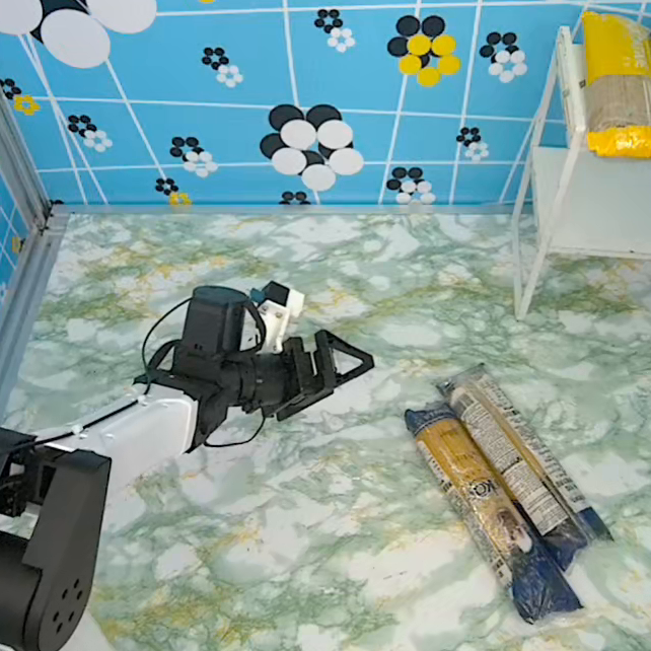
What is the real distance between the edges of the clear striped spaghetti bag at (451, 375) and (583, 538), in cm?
25.1
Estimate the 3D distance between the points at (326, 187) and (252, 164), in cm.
12.6
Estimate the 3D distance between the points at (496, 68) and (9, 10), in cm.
67.0
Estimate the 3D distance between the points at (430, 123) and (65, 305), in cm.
61.4
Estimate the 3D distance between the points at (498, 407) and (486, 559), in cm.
19.2
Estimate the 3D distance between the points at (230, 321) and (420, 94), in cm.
52.0
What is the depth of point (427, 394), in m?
1.010
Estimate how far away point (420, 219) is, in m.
1.218
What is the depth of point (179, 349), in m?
0.745
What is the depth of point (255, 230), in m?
1.203
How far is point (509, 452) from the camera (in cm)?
91.7
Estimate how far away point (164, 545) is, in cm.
88.6
